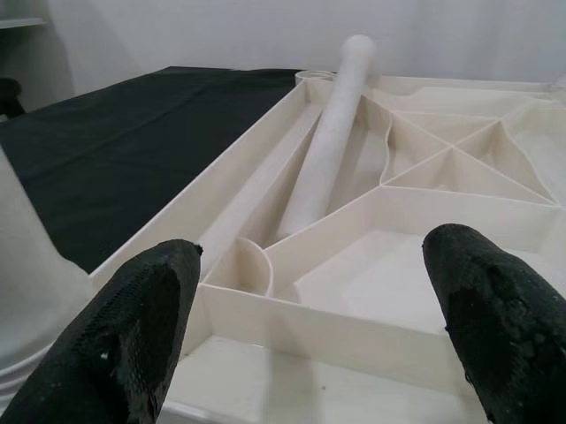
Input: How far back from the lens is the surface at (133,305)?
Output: 6.7 cm or so.
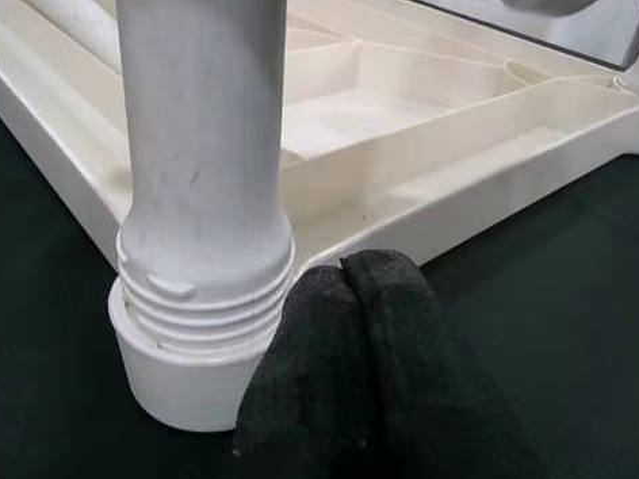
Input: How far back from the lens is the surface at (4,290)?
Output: 17.1 cm or so.
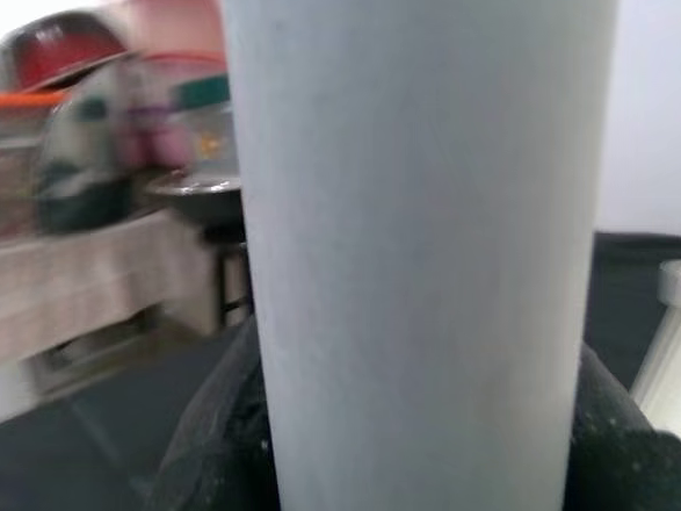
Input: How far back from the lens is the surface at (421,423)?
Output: 5.6 cm or so.
